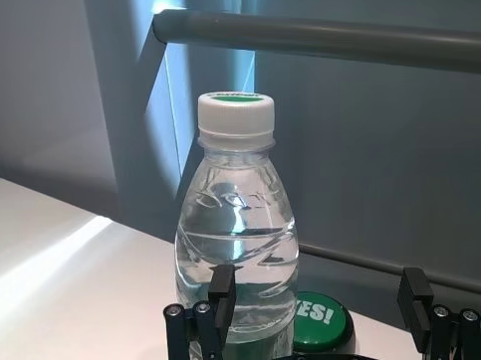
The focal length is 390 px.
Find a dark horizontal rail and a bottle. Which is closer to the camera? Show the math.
Dark horizontal rail: pixel (479, 53), depth ≈ 46.0 cm
Bottle: pixel (237, 220), depth ≈ 16.9 cm
Compare the depths: 16.9 < 46.0
Closer: bottle
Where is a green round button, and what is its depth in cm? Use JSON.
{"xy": [320, 316], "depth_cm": 32.2}
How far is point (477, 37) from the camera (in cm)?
46.3
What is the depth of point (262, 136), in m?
0.15
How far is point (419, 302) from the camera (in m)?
0.15
